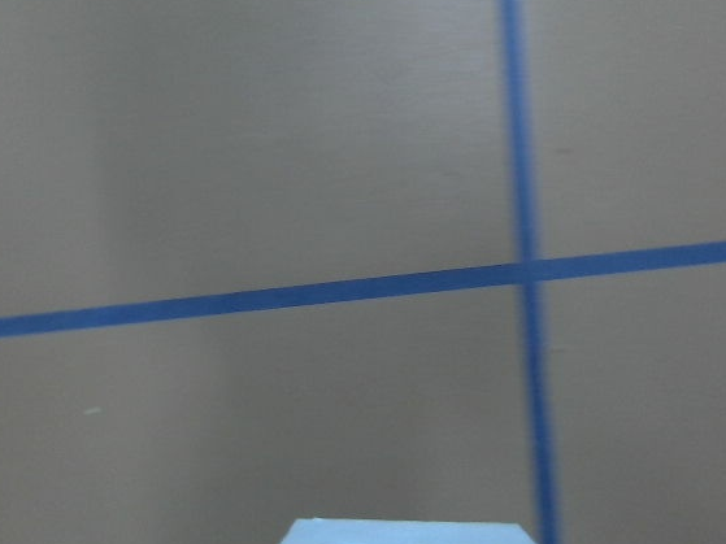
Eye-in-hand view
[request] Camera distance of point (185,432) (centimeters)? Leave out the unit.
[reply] 29.2
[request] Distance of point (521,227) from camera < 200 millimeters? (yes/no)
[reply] no
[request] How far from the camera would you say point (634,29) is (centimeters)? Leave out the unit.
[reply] 29.1
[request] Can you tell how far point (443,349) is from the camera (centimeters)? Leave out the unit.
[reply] 28.9
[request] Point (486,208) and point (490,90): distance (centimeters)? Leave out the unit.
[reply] 5.8
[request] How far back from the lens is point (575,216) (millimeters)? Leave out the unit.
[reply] 289
